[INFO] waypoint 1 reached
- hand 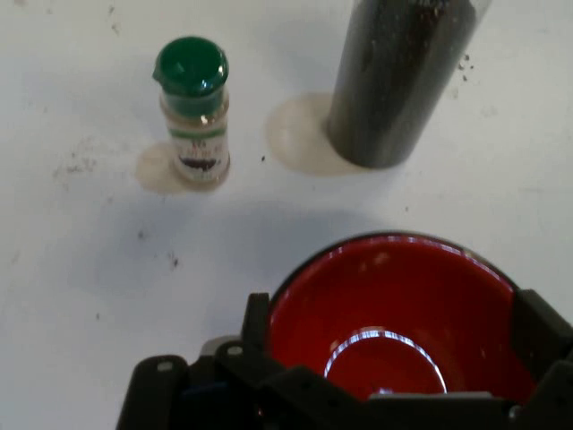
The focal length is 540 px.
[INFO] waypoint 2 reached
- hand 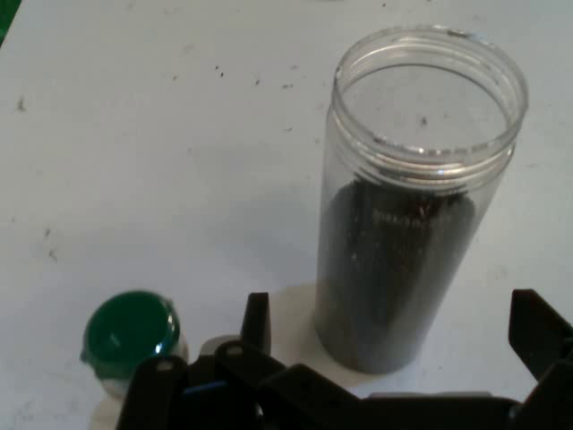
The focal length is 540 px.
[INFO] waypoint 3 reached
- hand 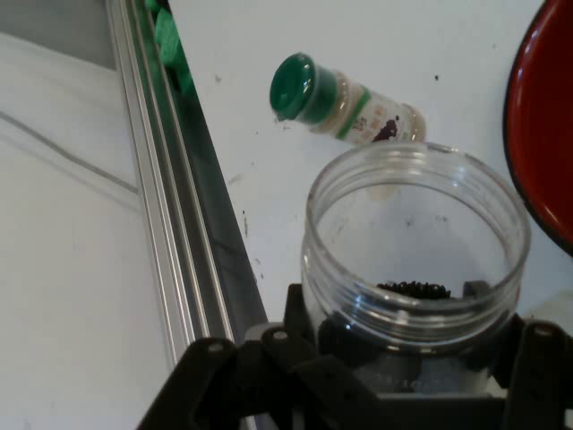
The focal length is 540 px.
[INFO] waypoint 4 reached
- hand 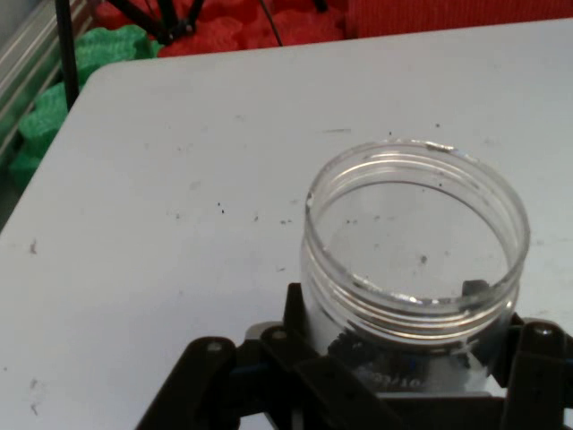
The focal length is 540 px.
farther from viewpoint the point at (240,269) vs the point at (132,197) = the point at (132,197)
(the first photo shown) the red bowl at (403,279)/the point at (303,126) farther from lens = the point at (303,126)
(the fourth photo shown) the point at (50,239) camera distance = 47.2 cm
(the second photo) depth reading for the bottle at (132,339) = 21.2 cm
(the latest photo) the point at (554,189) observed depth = 43.0 cm
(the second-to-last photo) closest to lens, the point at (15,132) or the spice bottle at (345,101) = the spice bottle at (345,101)
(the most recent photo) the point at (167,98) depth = 60.7 cm
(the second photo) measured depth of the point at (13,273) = 35.2 cm
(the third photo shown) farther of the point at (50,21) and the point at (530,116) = the point at (50,21)
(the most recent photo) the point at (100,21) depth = 91.1 cm
